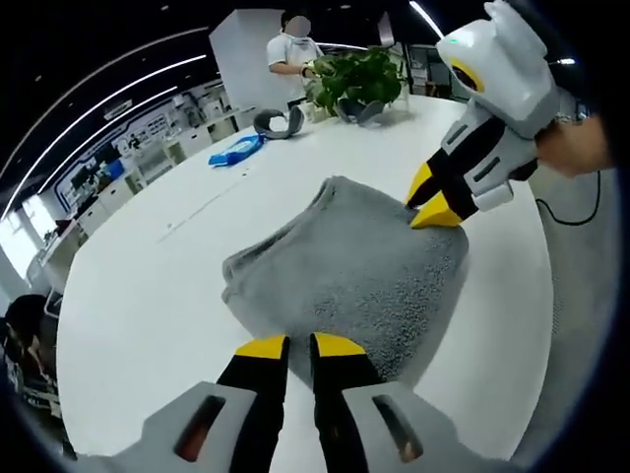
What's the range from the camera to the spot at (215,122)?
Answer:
229.6 centimeters or so.
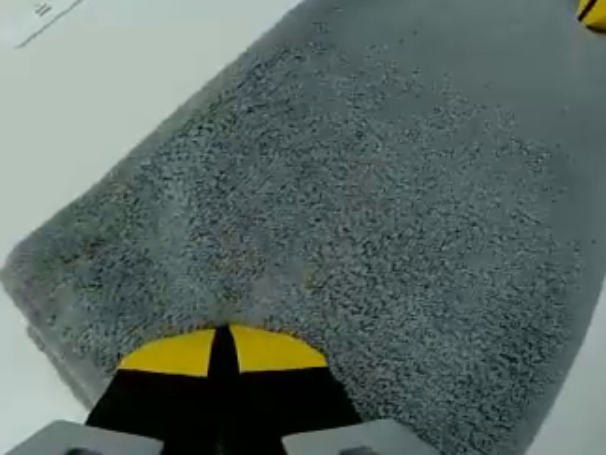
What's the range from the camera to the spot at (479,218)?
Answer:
13.2 centimeters or so.
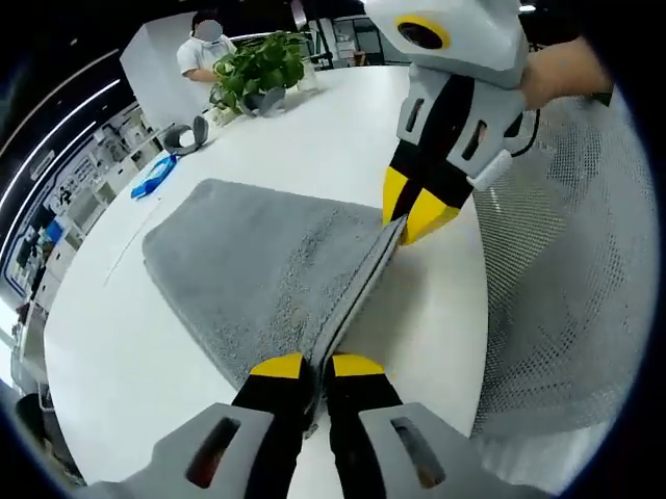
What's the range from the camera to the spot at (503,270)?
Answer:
15.8 centimeters or so.
